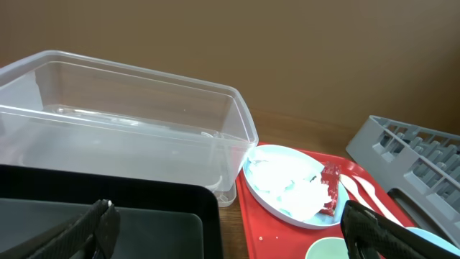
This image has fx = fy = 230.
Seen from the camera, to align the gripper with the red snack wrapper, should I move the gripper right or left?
right
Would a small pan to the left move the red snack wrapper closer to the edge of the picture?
yes
